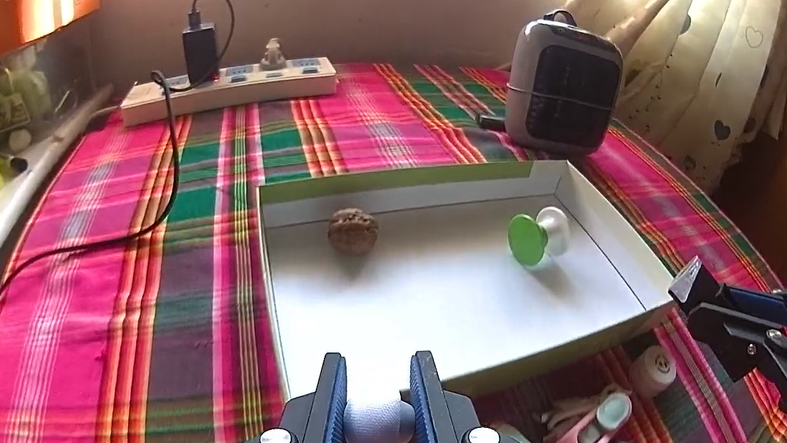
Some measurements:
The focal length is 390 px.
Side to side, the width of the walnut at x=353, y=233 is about 3.0 cm.
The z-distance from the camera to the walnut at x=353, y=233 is 22.1 cm.
